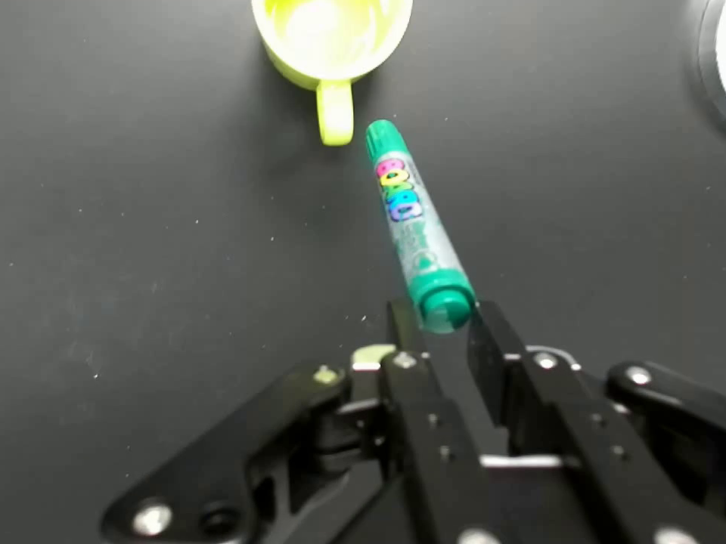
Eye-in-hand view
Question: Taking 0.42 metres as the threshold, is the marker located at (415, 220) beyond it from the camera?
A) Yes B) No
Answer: B

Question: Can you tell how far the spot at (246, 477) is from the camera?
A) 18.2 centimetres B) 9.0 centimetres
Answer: B

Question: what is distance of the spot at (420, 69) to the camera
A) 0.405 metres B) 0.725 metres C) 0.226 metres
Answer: A

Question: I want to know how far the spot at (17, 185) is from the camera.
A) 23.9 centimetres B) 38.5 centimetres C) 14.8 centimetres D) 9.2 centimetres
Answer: B

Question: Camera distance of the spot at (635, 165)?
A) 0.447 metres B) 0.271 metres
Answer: A

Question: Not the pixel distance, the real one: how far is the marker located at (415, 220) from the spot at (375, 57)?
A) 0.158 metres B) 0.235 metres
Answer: A

